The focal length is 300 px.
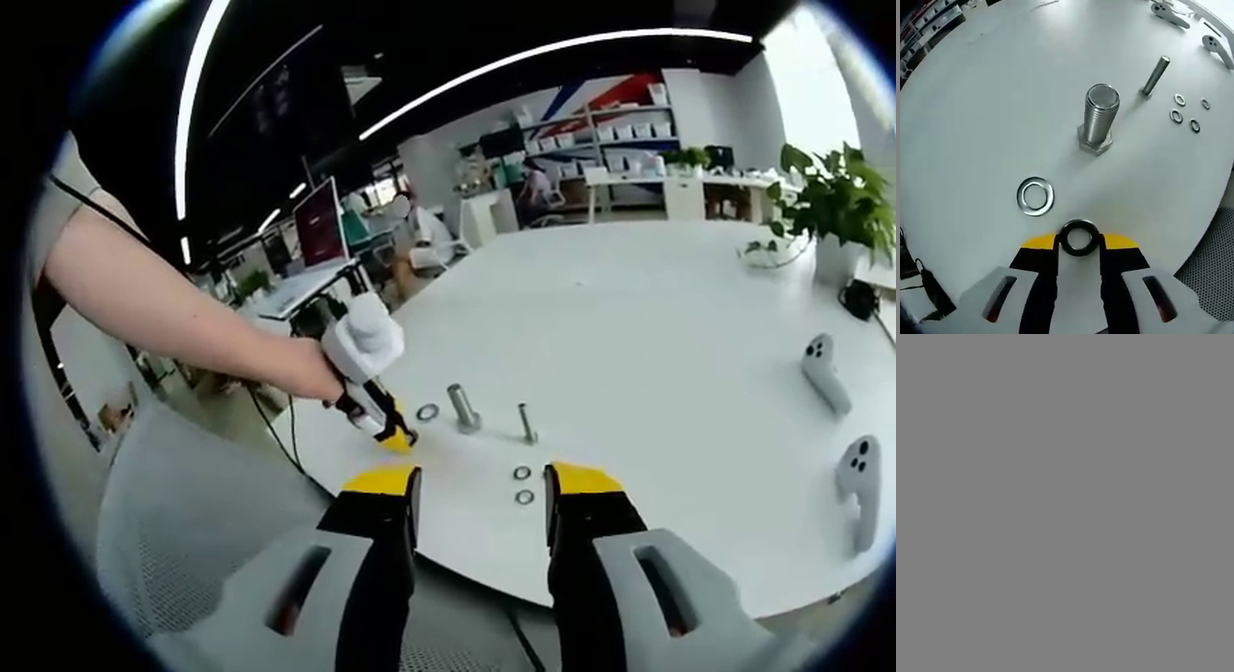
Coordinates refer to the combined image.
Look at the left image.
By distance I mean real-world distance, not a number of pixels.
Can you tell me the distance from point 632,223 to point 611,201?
4.23 metres

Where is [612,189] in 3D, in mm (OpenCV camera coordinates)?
(2389, -2518, 4184)

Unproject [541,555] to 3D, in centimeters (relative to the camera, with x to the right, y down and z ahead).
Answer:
(6.1, 19.2, 20.5)

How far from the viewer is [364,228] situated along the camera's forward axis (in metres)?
2.09

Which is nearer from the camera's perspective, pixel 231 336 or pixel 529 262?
pixel 231 336

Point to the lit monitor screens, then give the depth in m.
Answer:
(320, 222), 0.751 m

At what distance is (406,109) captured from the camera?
385.6 centimetres

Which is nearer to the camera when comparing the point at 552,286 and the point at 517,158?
the point at 552,286

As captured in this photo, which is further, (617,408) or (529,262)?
(529,262)

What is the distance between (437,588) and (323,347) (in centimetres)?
26.2

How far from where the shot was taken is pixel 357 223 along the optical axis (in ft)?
6.88

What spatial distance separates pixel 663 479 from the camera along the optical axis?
0.22m

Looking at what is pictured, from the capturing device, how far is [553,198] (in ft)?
14.11

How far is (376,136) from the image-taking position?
15.308 feet

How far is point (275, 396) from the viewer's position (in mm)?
1955

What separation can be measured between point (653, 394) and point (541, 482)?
17.8 cm

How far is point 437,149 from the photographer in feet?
16.68

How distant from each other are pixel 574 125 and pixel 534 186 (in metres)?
1.77
